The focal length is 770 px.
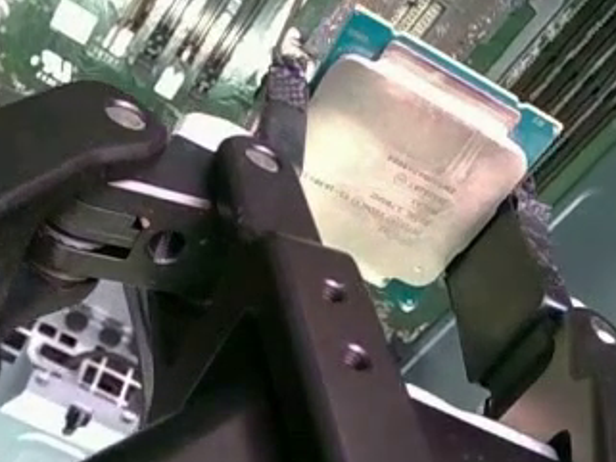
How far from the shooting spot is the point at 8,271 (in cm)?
9.2

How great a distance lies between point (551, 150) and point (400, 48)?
0.537 ft

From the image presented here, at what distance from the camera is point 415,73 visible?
13.8 cm

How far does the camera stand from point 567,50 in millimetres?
257

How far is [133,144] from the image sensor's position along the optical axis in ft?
0.330

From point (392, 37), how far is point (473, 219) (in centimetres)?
3.9

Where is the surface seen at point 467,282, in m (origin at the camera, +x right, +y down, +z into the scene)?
(0.032, 0.010, 0.151)

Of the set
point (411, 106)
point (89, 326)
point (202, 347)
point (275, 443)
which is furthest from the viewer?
point (89, 326)

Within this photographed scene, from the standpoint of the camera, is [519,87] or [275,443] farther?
[519,87]

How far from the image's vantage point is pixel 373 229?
6.02 inches

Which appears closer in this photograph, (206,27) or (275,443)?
(275,443)

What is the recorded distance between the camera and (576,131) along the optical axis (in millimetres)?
274

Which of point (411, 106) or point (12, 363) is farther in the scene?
point (12, 363)

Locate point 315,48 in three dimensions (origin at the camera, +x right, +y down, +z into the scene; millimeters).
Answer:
(3, -62, 260)

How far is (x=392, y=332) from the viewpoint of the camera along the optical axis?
1.101ft

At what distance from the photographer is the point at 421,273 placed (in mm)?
159

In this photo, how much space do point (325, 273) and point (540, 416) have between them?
0.139ft

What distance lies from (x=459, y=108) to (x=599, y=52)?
145mm

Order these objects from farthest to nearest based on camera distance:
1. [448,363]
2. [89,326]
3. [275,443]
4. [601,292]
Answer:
1. [89,326]
2. [448,363]
3. [601,292]
4. [275,443]

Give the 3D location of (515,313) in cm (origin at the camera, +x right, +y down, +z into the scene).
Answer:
(3.6, 1.4, 13.2)

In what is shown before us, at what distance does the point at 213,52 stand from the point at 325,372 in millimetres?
209

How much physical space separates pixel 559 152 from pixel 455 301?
14.8 cm

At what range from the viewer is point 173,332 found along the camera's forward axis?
10.8cm
